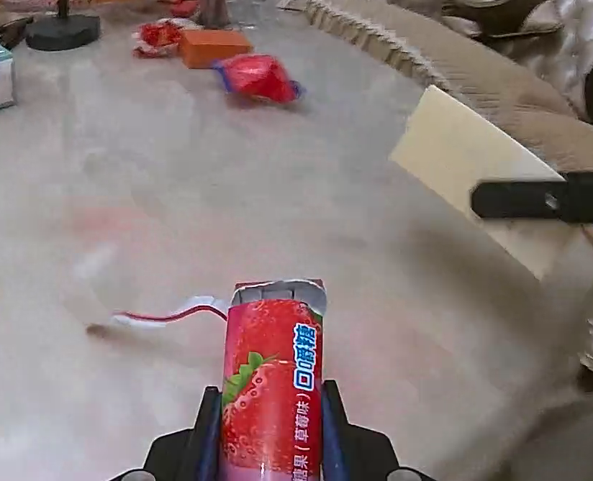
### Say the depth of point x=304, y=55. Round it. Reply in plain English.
57 cm from the camera.

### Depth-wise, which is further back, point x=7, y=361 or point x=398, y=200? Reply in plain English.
It would be point x=398, y=200.

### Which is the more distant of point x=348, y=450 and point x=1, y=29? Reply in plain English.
I'd go with point x=1, y=29.

